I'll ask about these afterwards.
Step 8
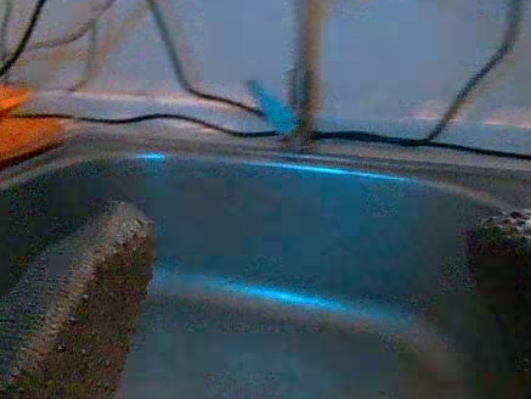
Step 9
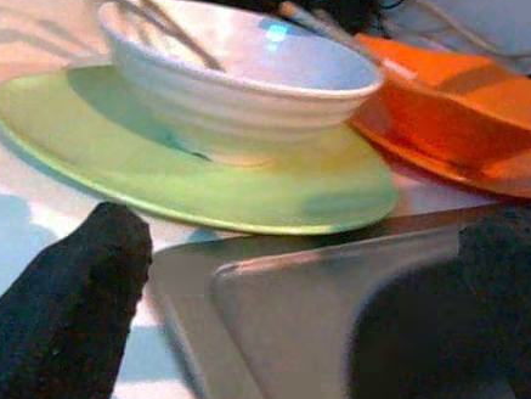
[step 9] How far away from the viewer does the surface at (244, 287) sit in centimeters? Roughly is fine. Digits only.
21
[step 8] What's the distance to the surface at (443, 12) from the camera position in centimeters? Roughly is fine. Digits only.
50
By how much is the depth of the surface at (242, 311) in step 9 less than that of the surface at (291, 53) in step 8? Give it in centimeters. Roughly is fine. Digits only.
35
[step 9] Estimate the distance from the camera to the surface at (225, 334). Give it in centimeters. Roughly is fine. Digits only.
18
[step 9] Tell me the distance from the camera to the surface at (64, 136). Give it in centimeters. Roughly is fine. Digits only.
26
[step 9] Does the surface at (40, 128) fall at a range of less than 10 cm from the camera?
No
